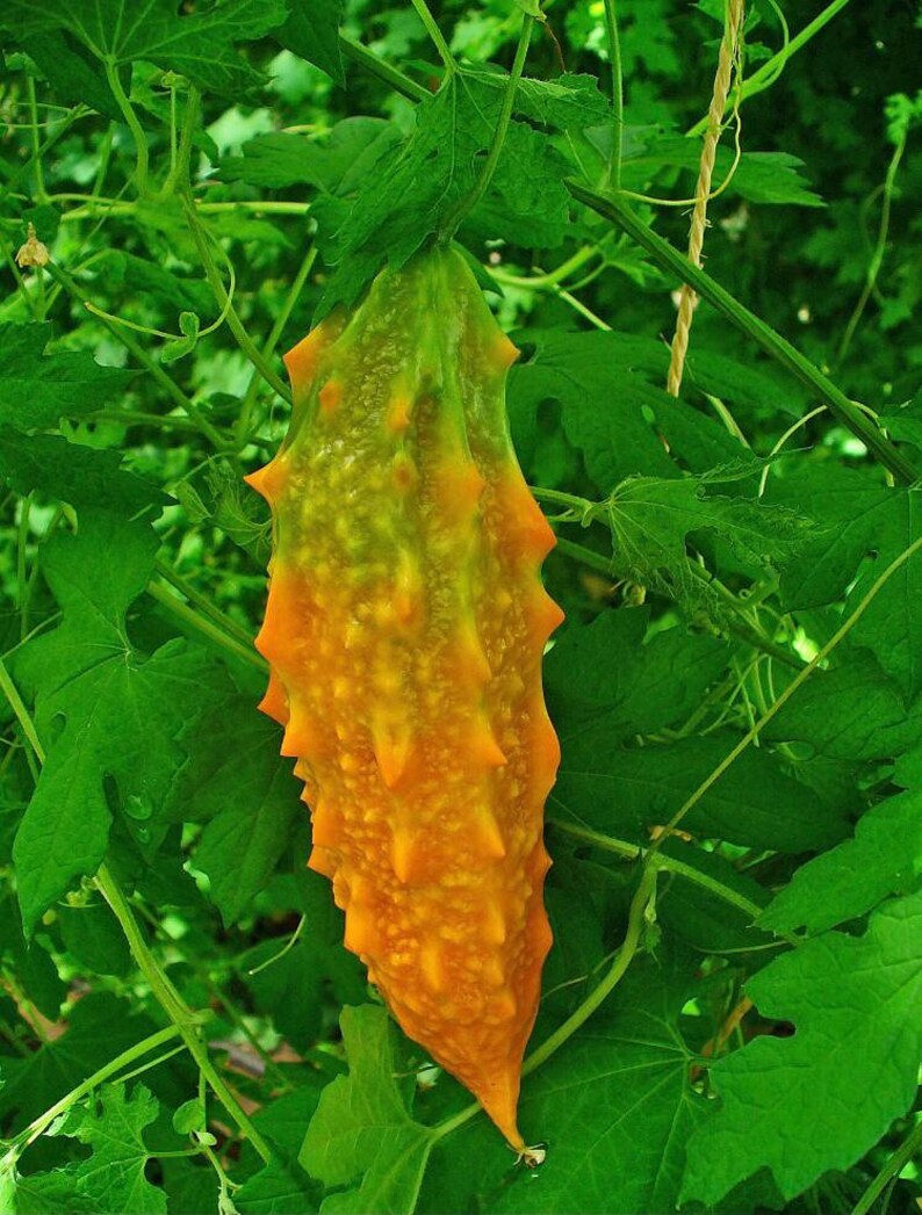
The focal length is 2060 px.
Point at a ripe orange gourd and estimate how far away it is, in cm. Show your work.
Position in the image: (418, 664)
Edge pixels: (382, 275), (516, 1143)
Span in the image = √((516 − 382)² + (1143 − 275)²) = 878 px
True span ≈ 15.5 cm
Distance = focal length × true span / span in the image = 2060 × 15.5 / 878 = 36.4 cm
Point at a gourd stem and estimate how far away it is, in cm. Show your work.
Position in the image: (496, 140)
Edge pixels: (445, 243), (533, 17)
Span in the image = √((533 − 445)² + (243 − 17)²) = 243 px
True span ≈ 4.1 cm
Distance = focal length × true span / span in the image = 2060 × 4.1 / 243 = 34.8 cm
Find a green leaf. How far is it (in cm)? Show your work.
Position in the image: (101, 711)
Edge pixels: (28, 930), (127, 525)
Span in the image = √((127 − 28)² + (930 − 525)²) = 417 px
True span ≈ 8.1 cm
Distance = focal length × true span / span in the image = 2060 × 8.1 / 417 = 40.0 cm
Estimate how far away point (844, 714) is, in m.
0.389
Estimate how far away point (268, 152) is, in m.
0.441
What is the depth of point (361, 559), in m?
0.358
